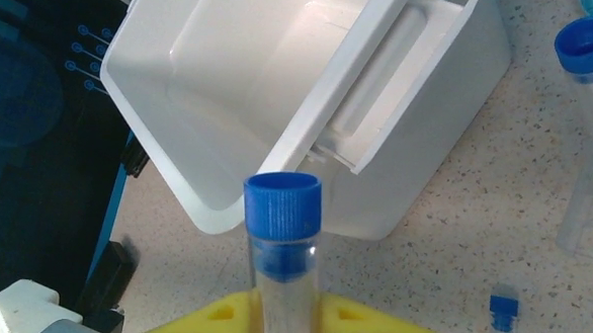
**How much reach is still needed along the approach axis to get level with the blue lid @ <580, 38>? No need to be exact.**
Approx. 0.06m.

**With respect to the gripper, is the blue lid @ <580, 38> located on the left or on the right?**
Right.

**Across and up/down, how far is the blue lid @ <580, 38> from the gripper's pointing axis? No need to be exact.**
It's 0.09m right and 0.05m up.

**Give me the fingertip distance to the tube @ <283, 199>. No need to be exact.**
My estimate: 0.03m.

